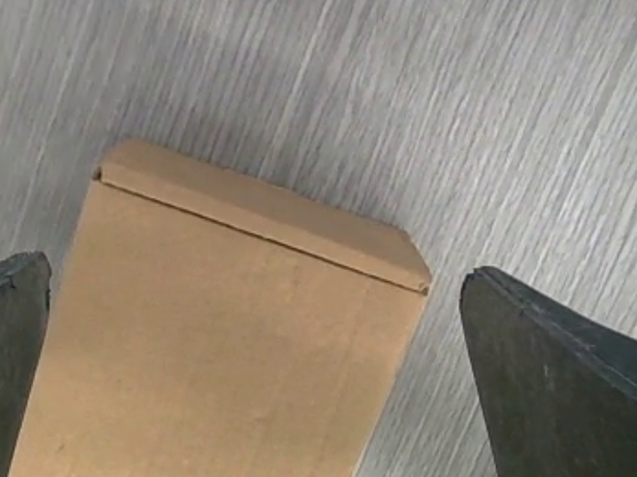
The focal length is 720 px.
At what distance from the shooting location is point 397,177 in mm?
236

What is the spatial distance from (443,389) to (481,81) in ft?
0.35

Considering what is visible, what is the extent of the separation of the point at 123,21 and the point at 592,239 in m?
0.17

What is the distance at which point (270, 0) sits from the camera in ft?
0.72

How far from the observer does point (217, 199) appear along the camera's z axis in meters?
0.19

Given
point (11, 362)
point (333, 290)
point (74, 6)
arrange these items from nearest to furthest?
point (11, 362), point (333, 290), point (74, 6)

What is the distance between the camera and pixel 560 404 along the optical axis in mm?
106

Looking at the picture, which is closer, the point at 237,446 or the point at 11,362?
the point at 11,362

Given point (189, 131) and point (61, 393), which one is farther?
point (189, 131)

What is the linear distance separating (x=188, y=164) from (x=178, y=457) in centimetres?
8.4

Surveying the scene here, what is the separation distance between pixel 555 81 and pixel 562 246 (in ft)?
0.18

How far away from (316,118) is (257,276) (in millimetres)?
65

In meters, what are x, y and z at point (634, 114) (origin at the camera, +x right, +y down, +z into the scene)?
(0.101, -0.040, 0.235)

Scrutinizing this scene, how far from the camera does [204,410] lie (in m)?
0.20

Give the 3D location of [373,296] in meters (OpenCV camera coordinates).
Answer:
(0.014, 0.015, 0.191)

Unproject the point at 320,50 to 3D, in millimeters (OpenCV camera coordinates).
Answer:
(0, -59, 224)

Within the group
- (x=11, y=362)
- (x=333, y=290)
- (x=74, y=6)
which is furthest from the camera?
(x=74, y=6)

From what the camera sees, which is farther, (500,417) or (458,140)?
(458,140)

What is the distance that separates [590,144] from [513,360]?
0.14 metres

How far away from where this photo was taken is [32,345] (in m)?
0.14

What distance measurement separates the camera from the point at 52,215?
23.4 cm

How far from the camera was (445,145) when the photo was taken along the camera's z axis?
234 mm

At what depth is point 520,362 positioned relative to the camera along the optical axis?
12.1 cm
